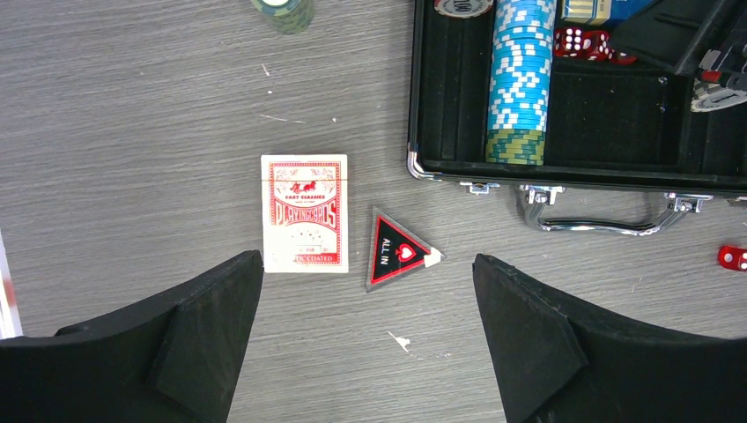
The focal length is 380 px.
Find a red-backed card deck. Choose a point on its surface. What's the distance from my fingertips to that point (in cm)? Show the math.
Where the fingertips would meet: at (365, 259), depth ≈ 14.9 cm
Red-backed card deck: at (304, 180), depth ≈ 28.9 cm
Forward = object depth - fingertip depth = 28.9 - 14.9 = 14.0 cm
Right of the fingertips ≈ -4.9 cm
Down from the fingertips ≈ -4.3 cm
Total distance = sqrt(forward^2 + right^2 + down^2) = sqrt(14.0^2 + (-4.9)^2 + (-4.3)^2) = 15.4 cm
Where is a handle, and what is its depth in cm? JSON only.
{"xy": [683, 204], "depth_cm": 27.0}
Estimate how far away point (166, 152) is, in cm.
30.8
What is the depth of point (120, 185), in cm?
31.1
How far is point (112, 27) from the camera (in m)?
0.30
